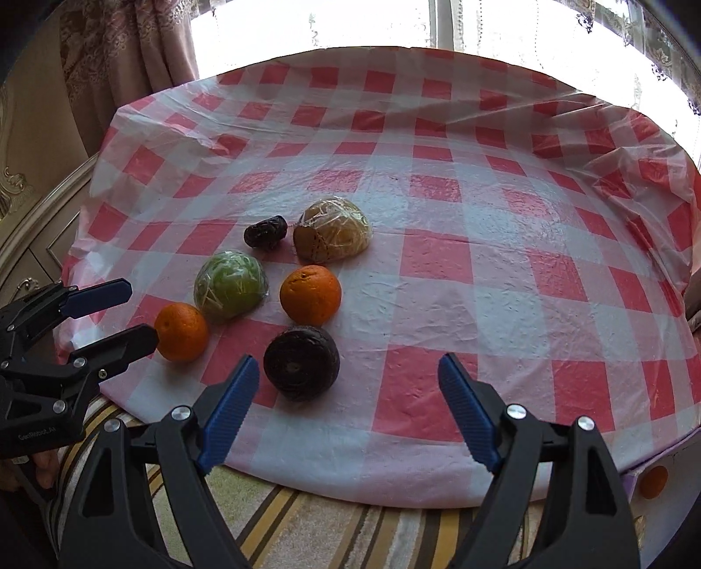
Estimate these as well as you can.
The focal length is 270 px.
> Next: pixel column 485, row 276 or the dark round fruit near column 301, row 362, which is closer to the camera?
dark round fruit near column 301, row 362
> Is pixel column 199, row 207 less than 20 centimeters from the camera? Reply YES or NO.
NO
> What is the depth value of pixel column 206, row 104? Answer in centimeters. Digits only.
39.2
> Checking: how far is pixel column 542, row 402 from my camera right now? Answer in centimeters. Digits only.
12.2
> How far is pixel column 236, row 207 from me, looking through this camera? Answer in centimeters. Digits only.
28.2
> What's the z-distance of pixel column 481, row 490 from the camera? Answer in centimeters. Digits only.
9.6
